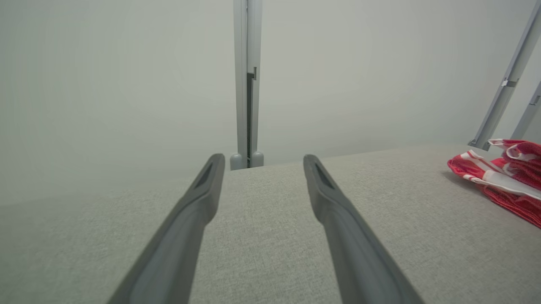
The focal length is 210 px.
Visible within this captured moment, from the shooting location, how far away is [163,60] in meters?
0.491

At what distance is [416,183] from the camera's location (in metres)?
0.325

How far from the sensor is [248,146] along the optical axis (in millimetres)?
670

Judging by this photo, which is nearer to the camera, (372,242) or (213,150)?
(372,242)

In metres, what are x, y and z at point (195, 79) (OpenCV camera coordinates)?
(-0.189, -0.170, 0.528)

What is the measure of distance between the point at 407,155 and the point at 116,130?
70.0 cm

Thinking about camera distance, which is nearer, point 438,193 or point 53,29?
point 438,193

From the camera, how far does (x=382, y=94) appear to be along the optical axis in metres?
0.693

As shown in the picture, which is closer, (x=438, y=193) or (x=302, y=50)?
(x=438, y=193)

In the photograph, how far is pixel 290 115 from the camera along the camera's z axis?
25.35 inches

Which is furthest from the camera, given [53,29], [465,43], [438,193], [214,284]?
[465,43]

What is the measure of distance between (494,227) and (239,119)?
0.549 m

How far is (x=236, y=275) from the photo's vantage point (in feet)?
0.605

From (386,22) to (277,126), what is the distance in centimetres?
43.8

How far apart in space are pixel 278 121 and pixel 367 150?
38.1 centimetres

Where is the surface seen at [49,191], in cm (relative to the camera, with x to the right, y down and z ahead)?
(-61.3, 12.6, 54.9)

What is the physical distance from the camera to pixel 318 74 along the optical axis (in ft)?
1.997

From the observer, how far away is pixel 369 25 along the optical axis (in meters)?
0.580

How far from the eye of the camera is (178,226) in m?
0.065

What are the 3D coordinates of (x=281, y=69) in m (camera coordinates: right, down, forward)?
(0.033, -0.212, 0.575)

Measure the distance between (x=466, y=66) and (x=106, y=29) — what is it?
1115mm

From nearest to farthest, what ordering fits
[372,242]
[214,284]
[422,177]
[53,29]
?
[372,242], [214,284], [422,177], [53,29]

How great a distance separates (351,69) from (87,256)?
0.698 metres
